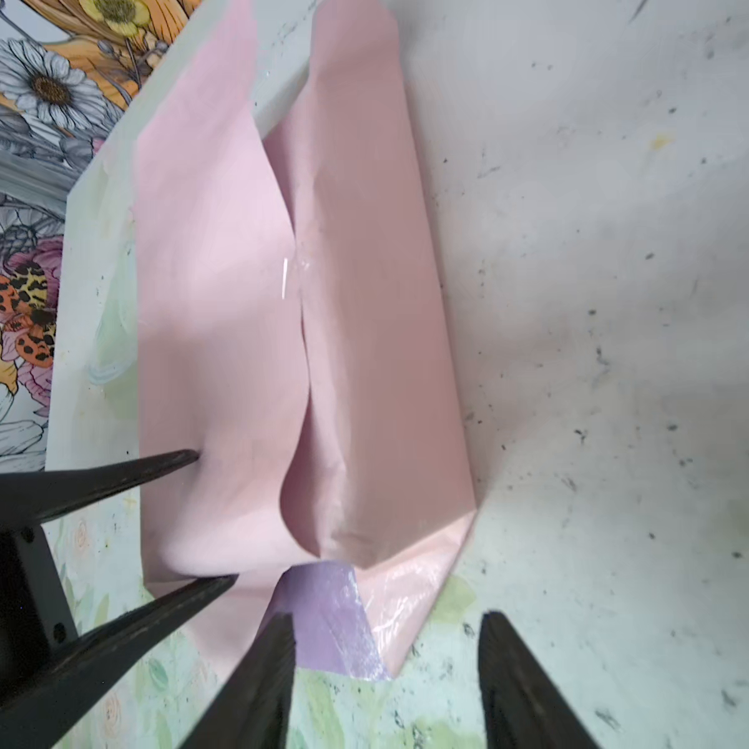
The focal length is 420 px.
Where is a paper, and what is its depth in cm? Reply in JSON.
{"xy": [294, 352], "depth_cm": 12.6}
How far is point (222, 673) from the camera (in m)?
0.197
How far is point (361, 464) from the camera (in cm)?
11.5
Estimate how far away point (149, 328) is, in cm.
19.8
